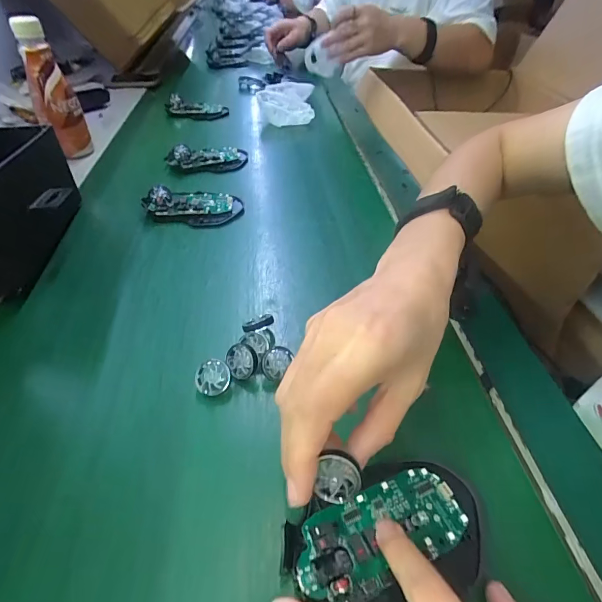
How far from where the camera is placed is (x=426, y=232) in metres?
0.252

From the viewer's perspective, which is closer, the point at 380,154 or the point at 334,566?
the point at 334,566

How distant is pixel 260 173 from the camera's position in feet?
1.824

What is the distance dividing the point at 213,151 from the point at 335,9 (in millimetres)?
1271

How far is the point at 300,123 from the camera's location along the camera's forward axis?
2.306 ft

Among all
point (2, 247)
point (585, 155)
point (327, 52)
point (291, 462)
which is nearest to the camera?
point (291, 462)

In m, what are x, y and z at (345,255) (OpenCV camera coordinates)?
(0.049, -0.049, 0.408)

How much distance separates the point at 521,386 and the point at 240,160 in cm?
47.4

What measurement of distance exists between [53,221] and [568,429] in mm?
526

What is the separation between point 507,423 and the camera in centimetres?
27.2

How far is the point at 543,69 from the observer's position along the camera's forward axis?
96.4 cm

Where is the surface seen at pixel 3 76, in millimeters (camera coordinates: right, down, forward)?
(-683, -517, 865)

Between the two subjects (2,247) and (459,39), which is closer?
(2,247)

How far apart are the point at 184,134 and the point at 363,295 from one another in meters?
0.705

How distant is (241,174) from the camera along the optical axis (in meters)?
0.552

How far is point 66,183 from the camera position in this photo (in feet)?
1.469

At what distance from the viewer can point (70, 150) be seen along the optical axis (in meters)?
0.576

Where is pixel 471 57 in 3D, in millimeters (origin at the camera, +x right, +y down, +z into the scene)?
(417, -598, 923)

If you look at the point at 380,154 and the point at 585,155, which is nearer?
the point at 585,155

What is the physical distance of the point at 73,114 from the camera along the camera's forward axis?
55.5 centimetres

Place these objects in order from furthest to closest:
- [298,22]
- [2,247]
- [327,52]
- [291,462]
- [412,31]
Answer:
[298,22] > [412,31] > [327,52] > [2,247] > [291,462]

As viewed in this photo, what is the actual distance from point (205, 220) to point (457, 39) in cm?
80.0

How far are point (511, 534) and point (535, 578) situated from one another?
28 mm
